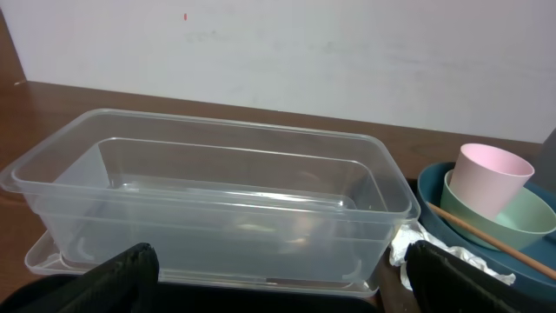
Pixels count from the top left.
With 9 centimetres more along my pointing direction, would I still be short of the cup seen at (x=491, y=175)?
Yes.
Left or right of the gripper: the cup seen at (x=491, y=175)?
Right.
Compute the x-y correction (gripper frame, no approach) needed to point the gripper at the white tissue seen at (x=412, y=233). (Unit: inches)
Right by 5.7 inches and down by 5.4 inches.
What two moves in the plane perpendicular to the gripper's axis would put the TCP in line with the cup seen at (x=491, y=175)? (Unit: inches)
Right by 9.3 inches and down by 3.2 inches.
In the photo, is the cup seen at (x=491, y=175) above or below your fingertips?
Above.
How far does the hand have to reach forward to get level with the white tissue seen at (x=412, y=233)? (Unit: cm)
Approx. 16.7 centimetres.
